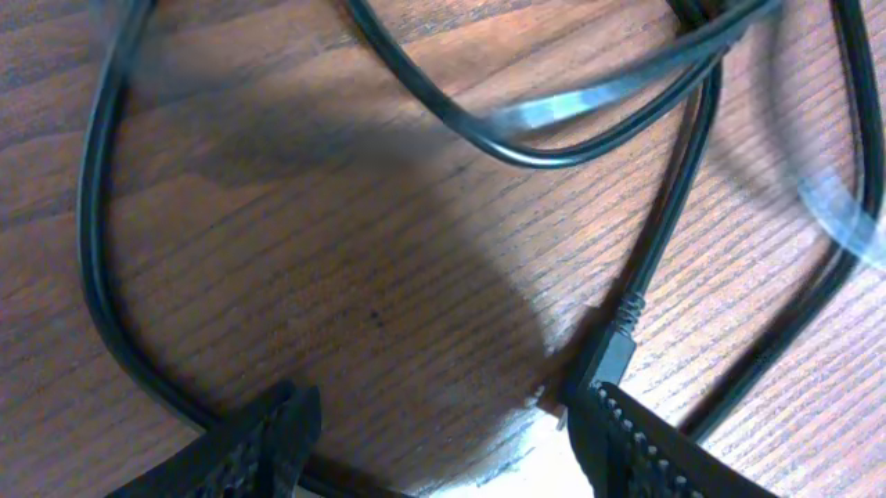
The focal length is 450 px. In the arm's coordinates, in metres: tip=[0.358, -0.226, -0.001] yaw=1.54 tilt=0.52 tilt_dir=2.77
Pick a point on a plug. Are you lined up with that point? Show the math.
Plug: pixel (608, 345)
Where the gripper would land: (434, 396)
Offset right in the picture ≈ 0.041 m
Offset up in the picture ≈ 0.012 m
Picture right, in the arm's axes = (cos(yaw), sin(yaw)) = (cos(1.54), sin(1.54)) = (0.031, 1.000)
Picture up, in the arm's axes = (-sin(yaw), cos(yaw)) = (-1.000, 0.031)
Move = offset right × picture right + offset up × picture up = 0.041 × (0.031, 1.000) + 0.012 × (-1.000, 0.031) = (-0.011, 0.041) m
Target = tip + move = (0.358, -0.226) + (-0.011, 0.041) = (0.347, -0.185) m
Length of the move = √((-0.011)² + 0.041²) = 0.042 m
Lined up (within 0.02 m)? 0.042 ≥ 0.02, so no
